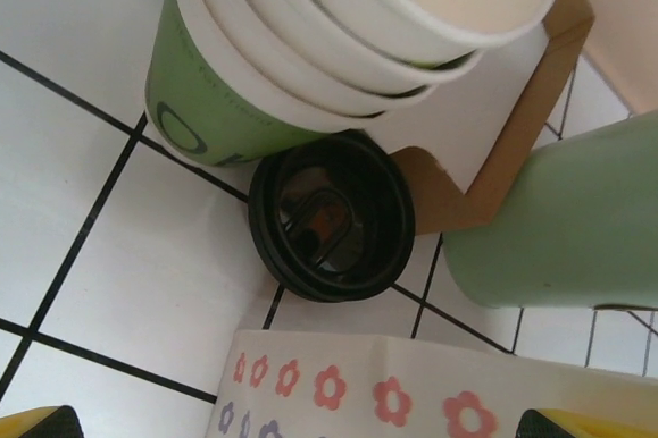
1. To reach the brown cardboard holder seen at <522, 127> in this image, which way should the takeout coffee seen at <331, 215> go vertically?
Up
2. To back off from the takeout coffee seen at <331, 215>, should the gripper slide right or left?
Left
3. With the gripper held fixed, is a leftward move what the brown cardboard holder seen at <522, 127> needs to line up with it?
Yes
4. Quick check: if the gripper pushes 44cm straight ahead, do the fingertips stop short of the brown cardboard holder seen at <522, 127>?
No
